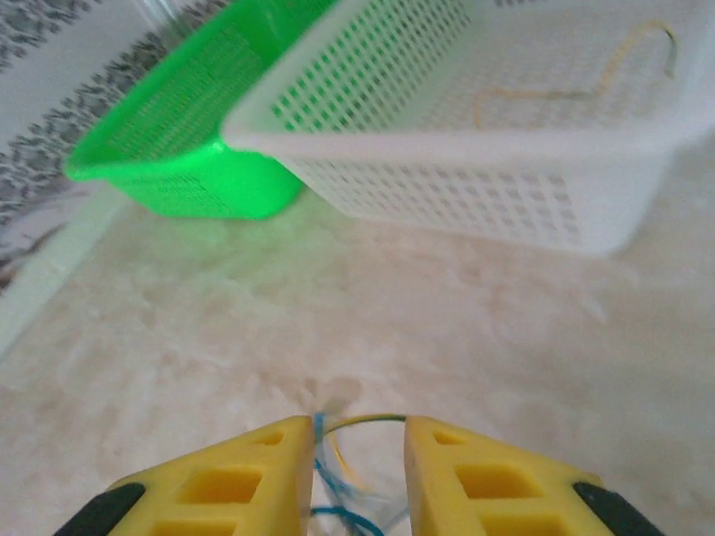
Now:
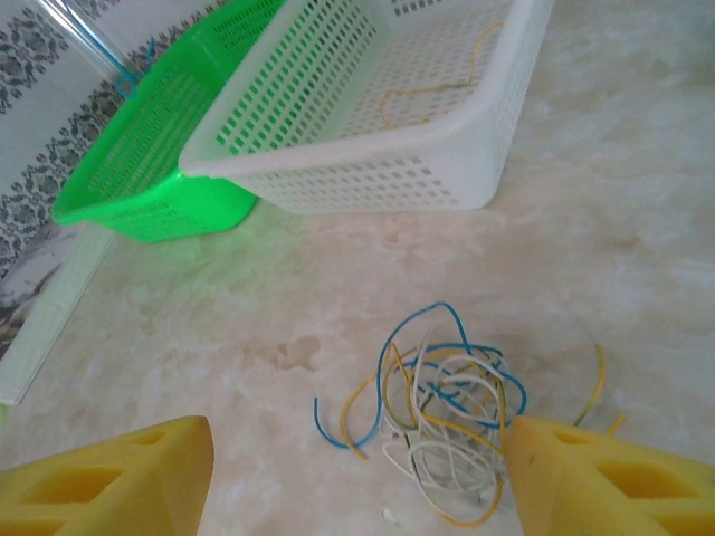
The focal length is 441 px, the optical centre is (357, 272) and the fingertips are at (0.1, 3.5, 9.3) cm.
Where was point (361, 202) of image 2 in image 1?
[442, 219]
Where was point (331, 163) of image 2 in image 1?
[429, 163]
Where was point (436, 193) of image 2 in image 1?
[556, 227]
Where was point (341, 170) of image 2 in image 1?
[437, 174]
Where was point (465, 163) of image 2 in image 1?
[625, 198]
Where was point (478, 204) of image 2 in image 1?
[601, 250]
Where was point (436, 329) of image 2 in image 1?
[530, 410]
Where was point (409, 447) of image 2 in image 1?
out of view
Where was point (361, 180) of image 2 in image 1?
[458, 191]
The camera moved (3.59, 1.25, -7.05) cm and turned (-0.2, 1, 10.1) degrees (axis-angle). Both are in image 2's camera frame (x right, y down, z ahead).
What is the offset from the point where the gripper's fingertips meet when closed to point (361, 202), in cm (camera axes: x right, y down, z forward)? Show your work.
Same point in image 1: (442, 219)
Lens distortion: small
Corrected for the turn = (442, 219) rotated by (0.2, -1, -10.1) degrees = (423, 204)
Parallax in x = 423 - 361 = 62 px
Pixels from centre = 423 - 357 = 66 px
Depth = (focal length · move right - pixels from centre · move ahead) / parallax = (441 · 3.59 - 66 · (-7.05)) / 62 = (1583.19 - (-465.3)) / 62 = 2048.49 / 62 = 33.0 cm
Right of the camera = (x - centre x) · depth / focal length = (361 - 357) · 33.0 / 441 = 0.3 cm
Down from the camera = (y - centre y) · depth / focal length = (202 - 272) · 33.0 / 441 = -5.2 cm
Offset = (right, down, depth) - fingertips = (0.3, -5.2, 33.0) - (0.1, 3.5, 9.3) = (0.2, -8.7, 23.7) cm
Between the fingers? no
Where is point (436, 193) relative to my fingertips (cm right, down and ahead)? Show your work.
Same point in image 1: (556, 227)
Lens distortion: small
Corrected for the turn = (556, 227) rotated by (0.2, -1, -10.1) degrees = (536, 192)
Parallax in x = 536 - 436 = 100 px
Pixels from centre = 536 - 357 = 179 px
Depth = (focal length · move right - pixels from centre · move ahead) / parallax = (441 · 3.59 - 179 · (-7.05)) / 100 = (1583.19 - (-1261.95)) / 100 = 2845.14 / 100 = 28.5 cm
Right of the camera = (x - centre x) · depth / focal length = (436 - 357) · 28.5 / 441 = 5.1 cm
Down from the camera = (y - centre y) · depth / focal length = (193 - 272) · 28.5 / 441 = -5.1 cm
Offset = (right, down, depth) - fingertips = (5.1, -5.1, 28.5) - (0.1, 3.5, 9.3) = (5.0, -8.6, 19.2) cm
Between the fingers? no
